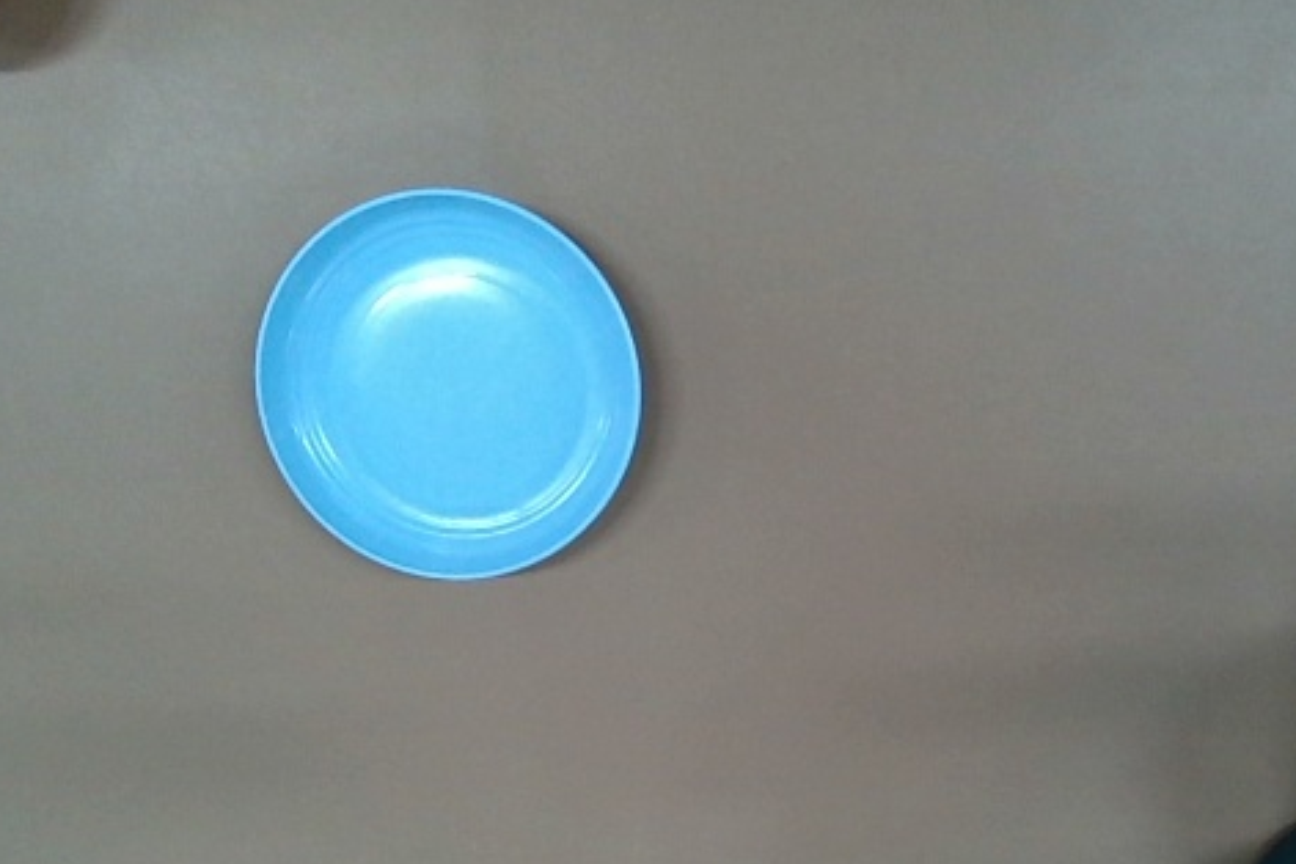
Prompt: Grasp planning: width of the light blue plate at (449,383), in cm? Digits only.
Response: 20.2

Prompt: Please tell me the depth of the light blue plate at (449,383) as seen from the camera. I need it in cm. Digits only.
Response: 56.4

